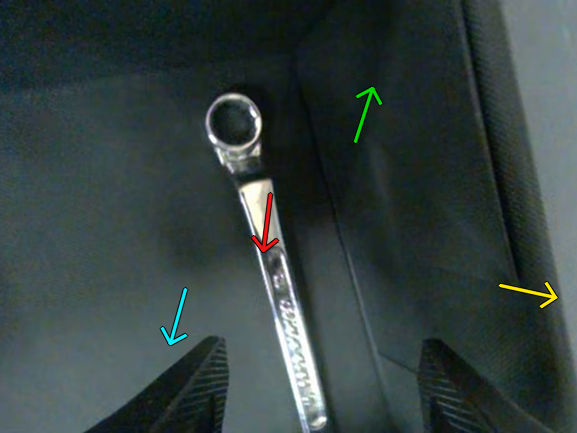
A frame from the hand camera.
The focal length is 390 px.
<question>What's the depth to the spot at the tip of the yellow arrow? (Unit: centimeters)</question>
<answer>7.5 centimetres</answer>
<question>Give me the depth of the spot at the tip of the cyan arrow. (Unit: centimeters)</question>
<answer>13.2 centimetres</answer>
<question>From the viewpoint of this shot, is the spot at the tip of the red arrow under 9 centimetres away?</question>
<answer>no</answer>
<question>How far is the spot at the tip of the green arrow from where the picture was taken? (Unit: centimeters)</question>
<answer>10.4 centimetres</answer>
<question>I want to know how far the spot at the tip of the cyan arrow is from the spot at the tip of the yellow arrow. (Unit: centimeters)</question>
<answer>11.2 centimetres</answer>
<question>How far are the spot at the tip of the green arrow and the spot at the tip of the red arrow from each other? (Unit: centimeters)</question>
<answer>6.4 centimetres</answer>
